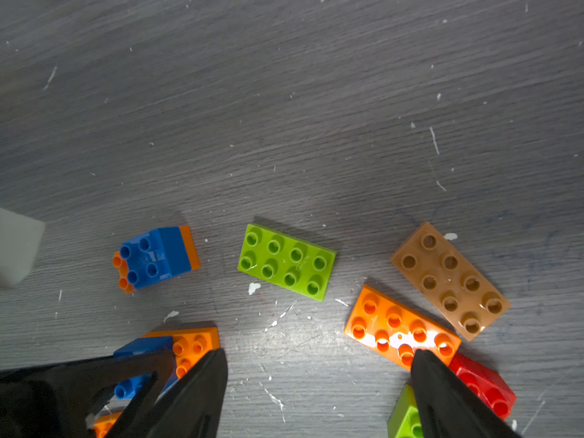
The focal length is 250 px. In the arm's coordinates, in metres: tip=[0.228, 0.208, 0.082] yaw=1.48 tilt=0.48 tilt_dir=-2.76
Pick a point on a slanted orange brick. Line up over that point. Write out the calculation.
Slanted orange brick: at (384, 325)
Going straight down, the gripper lands at: (353, 298)
Gap right in the picture ≈ 0.020 m
Gap up in the picture ≈ -0.011 m
Picture right, in the arm's axes = (cos(yaw), sin(yaw)) = (cos(1.48), sin(1.48)) = (0.091, 0.996)
Picture up, in the arm's axes = (-sin(yaw), cos(yaw)) = (-0.996, 0.091)
Move = gap right × picture right + gap up × picture up = 0.020 × (0.091, 0.996) + (-0.011) × (-0.996, 0.091) = (0.013, 0.019) m
Goal = tip + move = (0.228, 0.208) + (0.013, 0.019) = (0.241, 0.227) m
Distance to move = √(0.013² + 0.019²) = 0.023 m
Lined up to begin with (within 0.02 m)? 0.023 ≥ 0.02, so no
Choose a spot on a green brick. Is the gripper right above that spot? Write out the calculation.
Green brick: at (281, 259)
Going straight down, the gripper lands at: (353, 298)
Gap right in the picture ≈ -0.045 m
Gap up in the picture ≈ 0.024 m
Picture right, in the arm's axes = (cos(yaw), sin(yaw)) = (cos(1.48), sin(1.48)) = (0.091, 0.996)
Picture up, in the arm's axes = (-sin(yaw), cos(yaw)) = (-0.996, 0.091)
Move = gap right × picture right + gap up × picture up = -0.045 × (0.091, 0.996) + 0.024 × (-0.996, 0.091) = (-0.028, -0.043) m
Goal = tip + move = (0.228, 0.208) + (-0.028, -0.043) = (0.200, 0.165) m
Distance to move = √((-0.028)² + (-0.043)²) = 0.051 m
Lined up (within 0.02 m)? 0.051 ≥ 0.02, so no
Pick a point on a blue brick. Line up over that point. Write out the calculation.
Blue brick: at (154, 253)
Going straight down, the gripper lands at: (353, 298)
Gap right in the picture ≈ -0.126 m
Gap up in the picture ≈ 0.028 m
Picture right, in the arm's axes = (cos(yaw), sin(yaw)) = (cos(1.48), sin(1.48)) = (0.091, 0.996)
Picture up, in the arm's axes = (-sin(yaw), cos(yaw)) = (-0.996, 0.091)
Move = gap right × picture right + gap up × picture up = -0.126 × (0.091, 0.996) + 0.028 × (-0.996, 0.091) = (-0.039, -0.123) m
Goal = tip + move = (0.228, 0.208) + (-0.039, -0.123) = (0.189, 0.085) m
Distance to move = √((-0.039)² + (-0.123)²) = 0.129 m
Lined up to begin with (within 0.02 m)? 0.129 ≥ 0.02, so no
